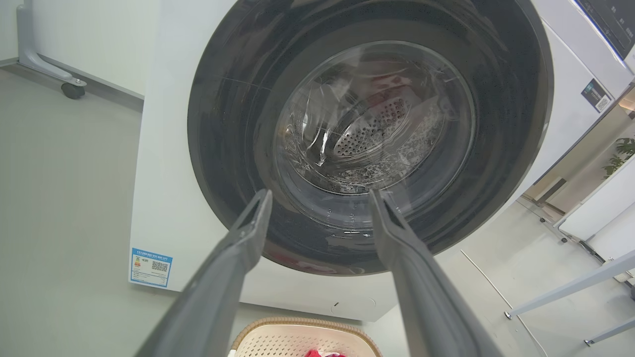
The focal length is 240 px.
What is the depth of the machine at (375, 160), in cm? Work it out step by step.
Physical size ≈ 64.6 cm
Opposite edges: (138, 160), (557, 160)
Apparent size = 557 - 138 = 419 px
Distance from the camera = focal length * physical size / apparent size = 240 * 64.6 / 419 = 37.0 cm
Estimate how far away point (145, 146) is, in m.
0.325
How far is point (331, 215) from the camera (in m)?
0.436
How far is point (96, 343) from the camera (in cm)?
39.0
